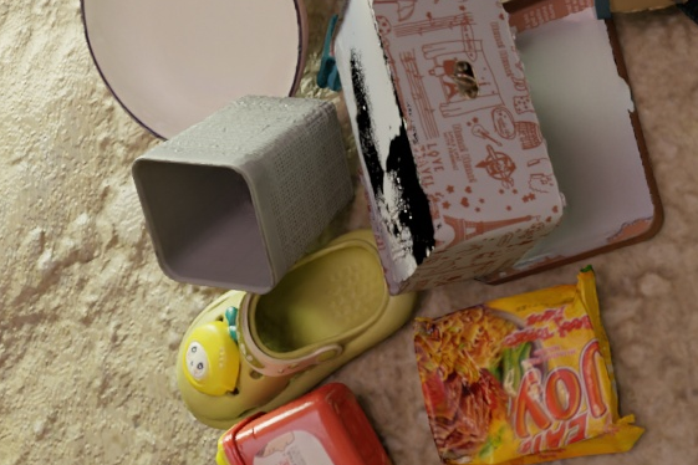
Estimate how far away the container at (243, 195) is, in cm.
74.0
